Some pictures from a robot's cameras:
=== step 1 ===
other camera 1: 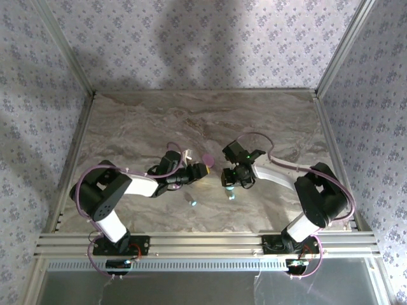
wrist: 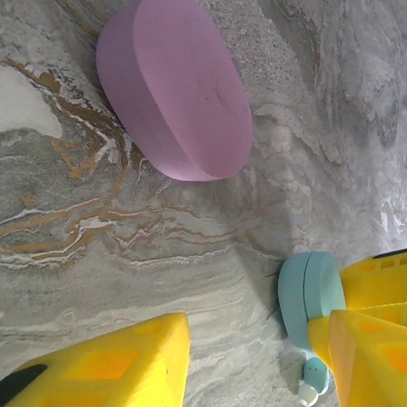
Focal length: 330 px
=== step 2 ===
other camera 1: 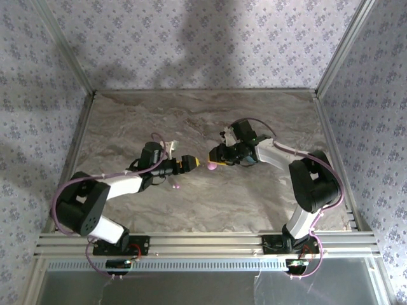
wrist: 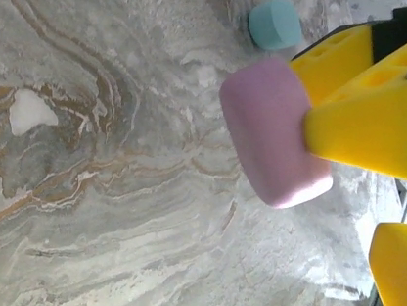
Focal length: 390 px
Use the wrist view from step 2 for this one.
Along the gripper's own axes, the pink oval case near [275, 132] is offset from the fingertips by 3.4 cm right, 0.4 cm up and 4.8 cm forward.
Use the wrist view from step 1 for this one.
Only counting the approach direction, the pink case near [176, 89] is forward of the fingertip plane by 2.9 cm.
